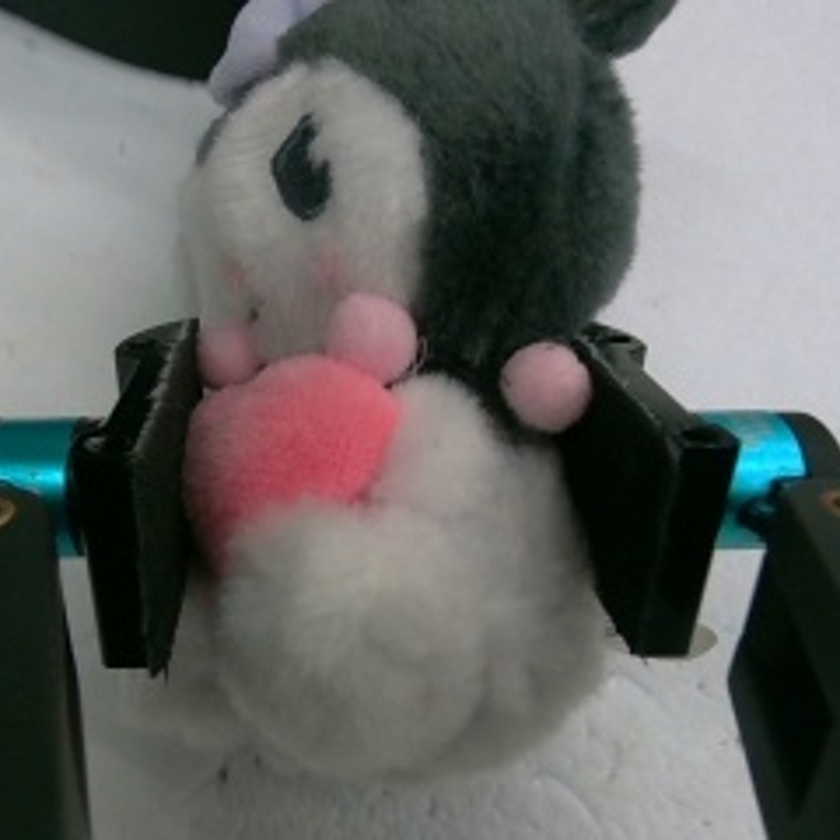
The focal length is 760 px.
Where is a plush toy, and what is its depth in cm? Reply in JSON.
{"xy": [411, 187], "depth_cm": 8.9}
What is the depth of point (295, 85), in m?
0.094
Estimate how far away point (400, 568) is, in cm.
8.5
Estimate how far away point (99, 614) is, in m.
0.081
